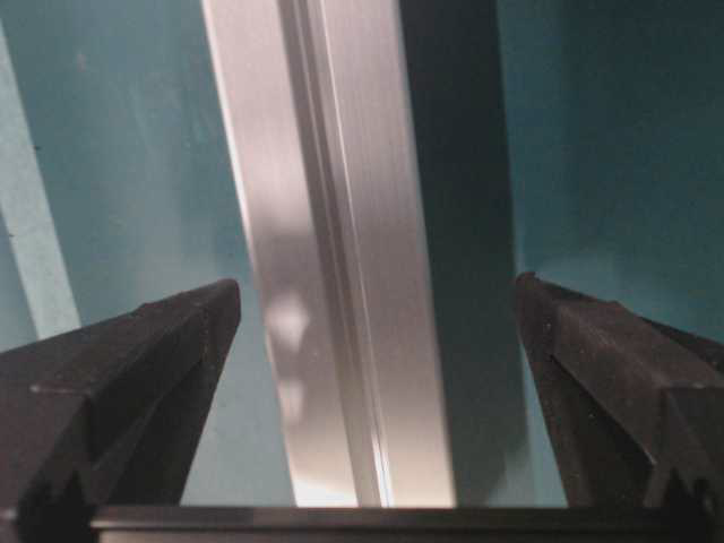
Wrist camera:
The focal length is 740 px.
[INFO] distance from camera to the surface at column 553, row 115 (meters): 0.166
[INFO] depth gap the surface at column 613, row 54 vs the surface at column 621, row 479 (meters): 0.044
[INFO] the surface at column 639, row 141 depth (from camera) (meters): 0.167
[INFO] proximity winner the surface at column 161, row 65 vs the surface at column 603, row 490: surface at column 603, row 490
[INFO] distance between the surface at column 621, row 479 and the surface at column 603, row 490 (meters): 0.004
